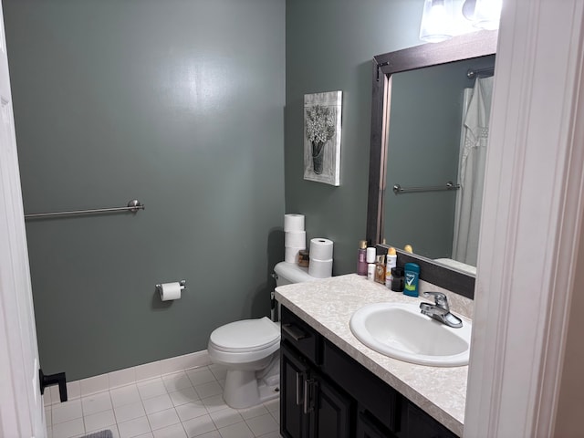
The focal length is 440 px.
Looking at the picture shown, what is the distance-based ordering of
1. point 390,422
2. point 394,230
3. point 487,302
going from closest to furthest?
point 487,302 → point 390,422 → point 394,230

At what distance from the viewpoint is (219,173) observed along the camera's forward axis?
275 centimetres

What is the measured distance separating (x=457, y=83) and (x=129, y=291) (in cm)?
208

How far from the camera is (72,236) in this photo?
2.42m

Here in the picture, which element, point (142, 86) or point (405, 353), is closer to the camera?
point (405, 353)

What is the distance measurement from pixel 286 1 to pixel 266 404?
240cm

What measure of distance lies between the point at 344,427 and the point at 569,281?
46.1 inches

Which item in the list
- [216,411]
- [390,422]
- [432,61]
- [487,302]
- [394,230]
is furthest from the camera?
[216,411]

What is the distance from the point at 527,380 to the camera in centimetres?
65

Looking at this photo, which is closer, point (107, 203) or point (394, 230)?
point (394, 230)

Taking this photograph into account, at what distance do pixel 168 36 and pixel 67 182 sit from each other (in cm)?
97

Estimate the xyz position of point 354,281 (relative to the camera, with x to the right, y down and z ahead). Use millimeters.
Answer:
(296, 296, 2104)

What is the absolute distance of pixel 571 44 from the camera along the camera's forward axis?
0.55m

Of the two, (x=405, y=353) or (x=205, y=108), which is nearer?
(x=405, y=353)

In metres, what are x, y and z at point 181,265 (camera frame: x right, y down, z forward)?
(-0.68, 0.28, 2.75)

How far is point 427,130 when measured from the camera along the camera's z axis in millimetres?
1854

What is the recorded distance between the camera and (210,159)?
2709 mm

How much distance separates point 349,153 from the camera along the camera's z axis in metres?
2.31

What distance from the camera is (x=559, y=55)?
562 mm

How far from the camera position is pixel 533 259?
2.04ft

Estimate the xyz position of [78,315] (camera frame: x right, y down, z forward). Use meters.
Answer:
(-1.21, 0.55, 2.52)

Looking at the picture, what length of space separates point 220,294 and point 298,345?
120 centimetres

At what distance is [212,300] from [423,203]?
1582 mm
